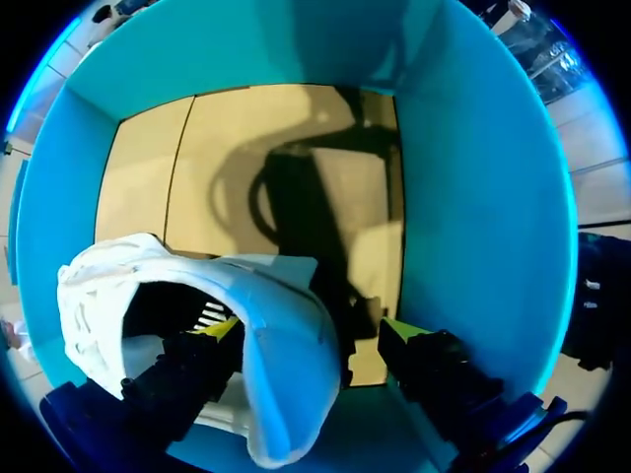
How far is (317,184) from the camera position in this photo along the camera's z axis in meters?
0.160

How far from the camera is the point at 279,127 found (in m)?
0.162

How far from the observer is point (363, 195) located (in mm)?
160

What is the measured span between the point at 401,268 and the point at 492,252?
3.74 inches

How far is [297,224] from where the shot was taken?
15.8 centimetres

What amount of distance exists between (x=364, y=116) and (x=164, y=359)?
0.219 m

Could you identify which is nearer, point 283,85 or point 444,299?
point 444,299

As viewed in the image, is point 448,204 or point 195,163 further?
point 195,163

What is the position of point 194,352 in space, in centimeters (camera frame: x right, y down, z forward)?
(-4.5, 4.2, 6.1)

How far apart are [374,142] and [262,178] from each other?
101 mm

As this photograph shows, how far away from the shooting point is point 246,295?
0.228 ft

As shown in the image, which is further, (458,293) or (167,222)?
(167,222)

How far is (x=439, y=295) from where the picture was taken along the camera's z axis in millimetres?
105

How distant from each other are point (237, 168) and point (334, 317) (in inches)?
5.73

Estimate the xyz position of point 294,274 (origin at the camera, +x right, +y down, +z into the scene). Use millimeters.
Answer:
(-12, 21, 133)

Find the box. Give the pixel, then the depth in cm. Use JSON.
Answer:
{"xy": [473, 197], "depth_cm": 7.8}

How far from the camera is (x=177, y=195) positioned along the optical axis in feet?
0.518

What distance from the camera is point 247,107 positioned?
0.162m
